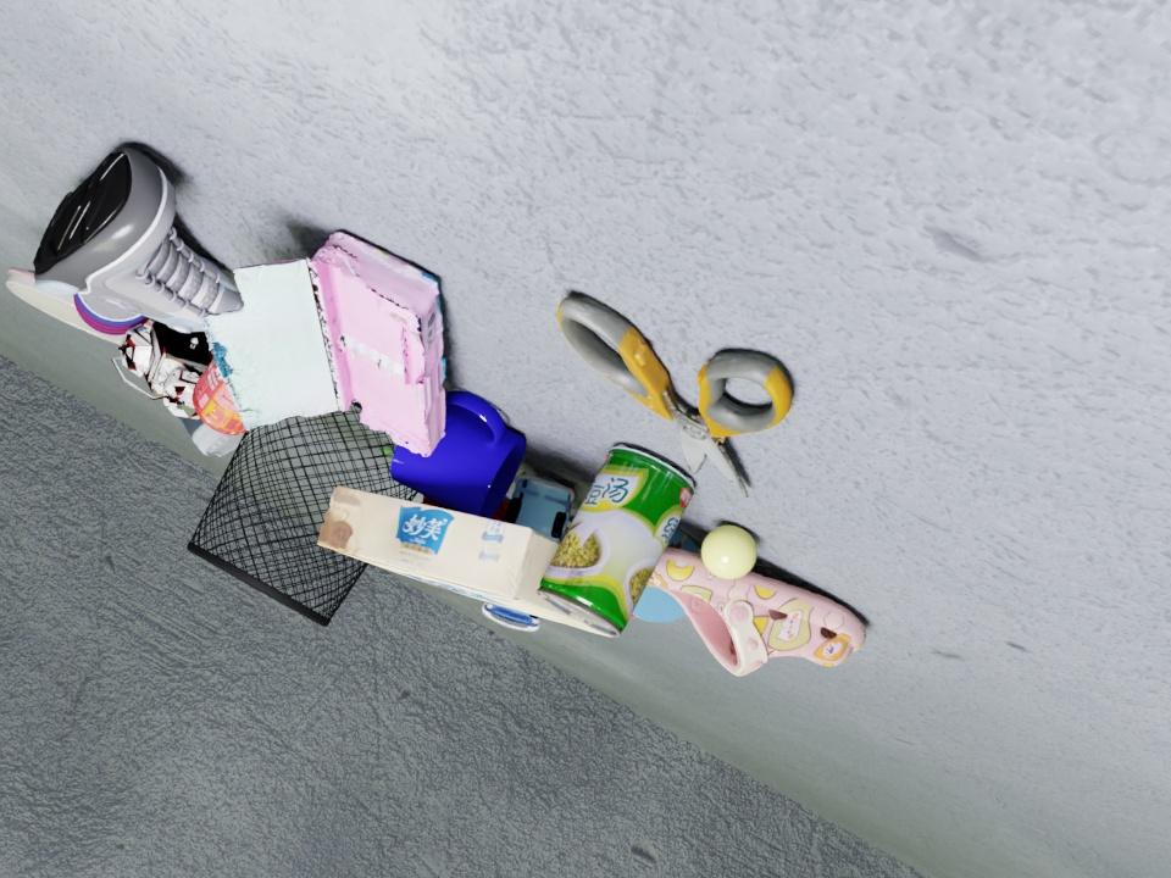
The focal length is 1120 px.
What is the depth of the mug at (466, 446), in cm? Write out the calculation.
Opposite edges: (394, 447), (495, 512)
True span parallel to the image plane ≈ 9.7 cm
Apparent span = √((495 − 394)² + (512 − 447)²) = 120 px
Distance = focal length × true span ÷ apparent span = 1120 × 9.7 ÷ 120 = 90.5 cm
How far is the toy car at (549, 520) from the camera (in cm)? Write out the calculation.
Opposite edges: (547, 476), (502, 625)
True span parallel to the image plane ≈ 14.1 cm
Apparent span = √((547 − 502)² + (625 − 476)²) = 156 px
Distance = focal length × true span ÷ apparent span = 1120 × 14.1 ÷ 156 = 101.2 cm
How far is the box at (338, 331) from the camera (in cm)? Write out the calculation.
Opposite edges: (203, 331), (444, 331)
True span parallel to the image plane ≈ 16.7 cm
Apparent span = 444 − 203 = 241 px
Distance = focal length × true span ÷ apparent span = 1120 × 16.7 ÷ 241 = 77.6 cm
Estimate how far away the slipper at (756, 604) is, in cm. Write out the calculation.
Opposite edges: (650, 578), (860, 648)
True span parallel to the image plane ≈ 17.6 cm
Apparent span = √((860 − 650)² + (648 − 578)²) = 221 px
Distance = focal length × true span ÷ apparent span = 1120 × 17.6 ÷ 221 = 89.2 cm
